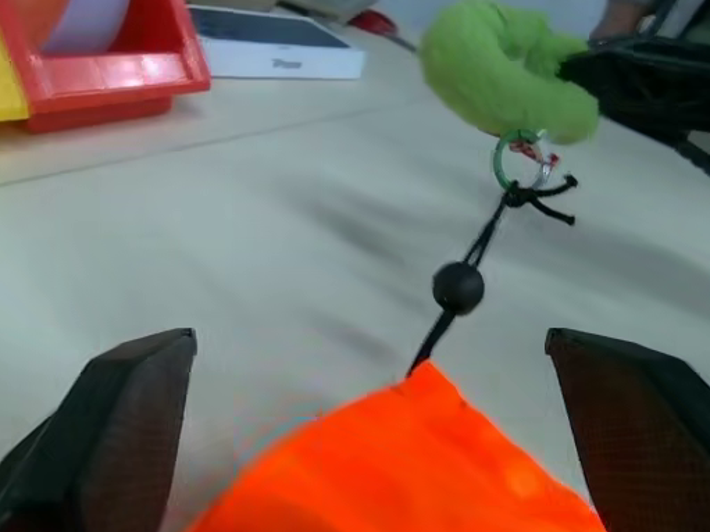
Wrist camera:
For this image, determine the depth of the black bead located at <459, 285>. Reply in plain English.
17.3 centimetres, roughly.
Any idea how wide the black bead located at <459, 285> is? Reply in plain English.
Approximately 1.6 centimetres.
